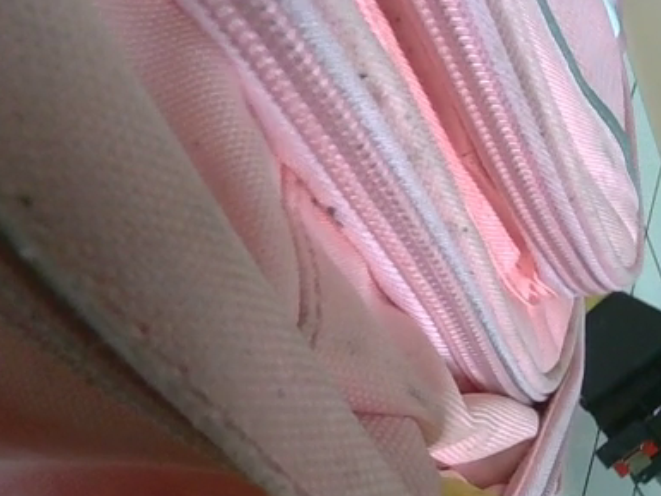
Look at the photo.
The distance from the camera to the point at x=196, y=253 comes out to 0.056 m.
Looking through the camera, the point at x=311, y=447 is about 0.060 m away.
A straight line from the point at x=86, y=448 to the point at x=311, y=447 would be 0.027 m long.
Going straight from the point at x=196, y=253 to the point at x=630, y=71 covers 0.667 m.
From where the picture was taken, the point at x=629, y=352 is about 0.283 m away.
Judging by eye, the point at x=630, y=71 is 0.627 m from the camera.
